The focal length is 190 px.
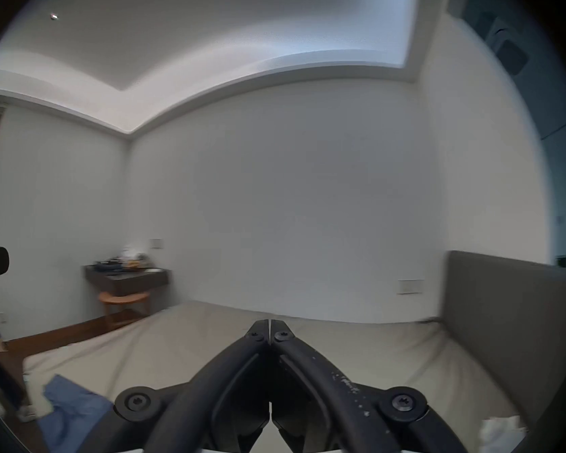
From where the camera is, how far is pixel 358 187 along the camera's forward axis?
3.907 ft

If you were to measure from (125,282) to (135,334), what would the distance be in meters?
0.536

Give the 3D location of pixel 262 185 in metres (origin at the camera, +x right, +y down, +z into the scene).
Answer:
(-0.146, -0.302, 1.387)

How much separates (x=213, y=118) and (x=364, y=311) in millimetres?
2028

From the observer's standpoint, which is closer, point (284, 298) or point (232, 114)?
point (284, 298)

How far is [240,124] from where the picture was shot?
1.474 m

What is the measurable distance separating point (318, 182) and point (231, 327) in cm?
111.6

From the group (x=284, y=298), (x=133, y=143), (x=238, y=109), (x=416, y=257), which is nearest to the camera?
(x=416, y=257)

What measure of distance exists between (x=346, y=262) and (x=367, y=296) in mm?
273

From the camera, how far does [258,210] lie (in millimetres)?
1385

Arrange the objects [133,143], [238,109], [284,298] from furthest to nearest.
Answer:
1. [133,143]
2. [238,109]
3. [284,298]

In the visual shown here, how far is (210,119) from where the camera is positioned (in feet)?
5.154

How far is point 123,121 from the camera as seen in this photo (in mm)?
1694

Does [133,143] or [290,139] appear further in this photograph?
[133,143]

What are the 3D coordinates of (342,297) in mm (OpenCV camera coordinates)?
(398, 465, 1179)

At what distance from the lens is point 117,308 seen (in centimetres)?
118.9

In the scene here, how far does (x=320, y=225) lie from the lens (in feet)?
4.113

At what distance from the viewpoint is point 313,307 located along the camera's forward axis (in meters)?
1.230

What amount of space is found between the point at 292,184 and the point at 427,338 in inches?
53.09

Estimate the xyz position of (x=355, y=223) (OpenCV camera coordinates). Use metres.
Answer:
(0.466, -0.025, 1.188)

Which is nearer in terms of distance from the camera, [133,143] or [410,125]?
[410,125]

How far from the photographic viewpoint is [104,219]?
1.605 m

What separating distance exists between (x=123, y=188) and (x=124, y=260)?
41.89 inches
